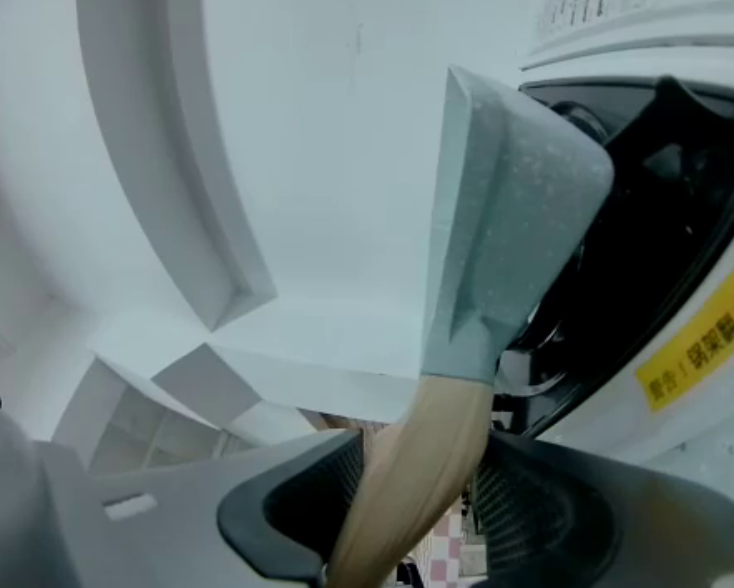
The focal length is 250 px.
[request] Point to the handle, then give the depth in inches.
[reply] (415, 464), 2.8 in
